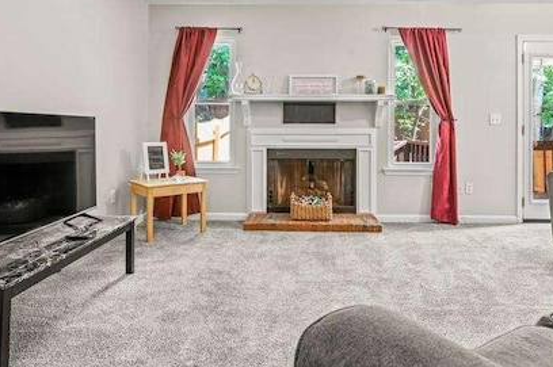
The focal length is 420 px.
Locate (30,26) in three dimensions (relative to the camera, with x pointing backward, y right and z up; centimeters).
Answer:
(-283, -163, 105)

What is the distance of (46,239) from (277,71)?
2999 millimetres

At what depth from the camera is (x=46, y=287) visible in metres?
2.85

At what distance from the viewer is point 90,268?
3.22 m

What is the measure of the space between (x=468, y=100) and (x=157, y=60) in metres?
3.55

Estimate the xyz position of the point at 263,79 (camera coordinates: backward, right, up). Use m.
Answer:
(-4.74, -0.14, 1.20)

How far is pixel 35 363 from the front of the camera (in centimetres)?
196

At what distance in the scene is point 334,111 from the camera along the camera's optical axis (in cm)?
469

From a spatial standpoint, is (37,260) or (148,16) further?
(148,16)

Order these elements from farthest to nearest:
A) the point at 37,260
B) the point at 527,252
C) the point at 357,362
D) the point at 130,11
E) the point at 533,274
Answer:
the point at 130,11 → the point at 527,252 → the point at 533,274 → the point at 37,260 → the point at 357,362

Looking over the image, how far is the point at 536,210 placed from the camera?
4670 millimetres

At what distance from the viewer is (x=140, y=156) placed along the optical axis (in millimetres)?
4763

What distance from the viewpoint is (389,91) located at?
4.66 meters

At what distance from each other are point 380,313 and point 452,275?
7.78 ft

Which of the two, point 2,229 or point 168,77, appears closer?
point 2,229

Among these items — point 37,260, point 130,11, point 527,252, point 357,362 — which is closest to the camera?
point 357,362

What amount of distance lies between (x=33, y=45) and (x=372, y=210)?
139 inches

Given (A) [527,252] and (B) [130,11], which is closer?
(A) [527,252]

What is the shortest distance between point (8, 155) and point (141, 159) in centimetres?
252

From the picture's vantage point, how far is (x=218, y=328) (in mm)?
2269

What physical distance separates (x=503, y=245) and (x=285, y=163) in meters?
2.36

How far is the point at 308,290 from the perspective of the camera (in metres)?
2.78

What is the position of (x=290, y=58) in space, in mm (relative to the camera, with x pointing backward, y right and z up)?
(-4693, 169, 1423)
